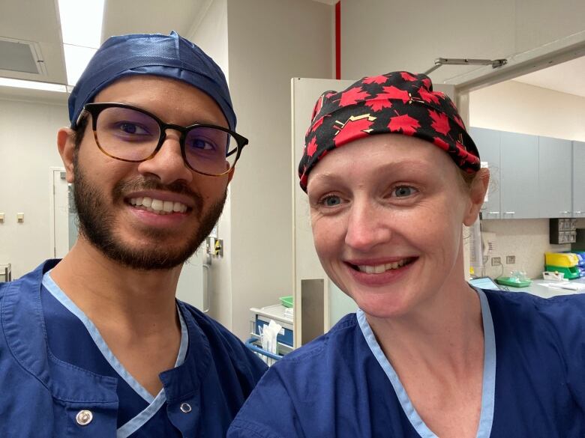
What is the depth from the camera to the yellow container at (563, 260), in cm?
423.0
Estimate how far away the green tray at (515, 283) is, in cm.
378.8
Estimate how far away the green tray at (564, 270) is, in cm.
421.1
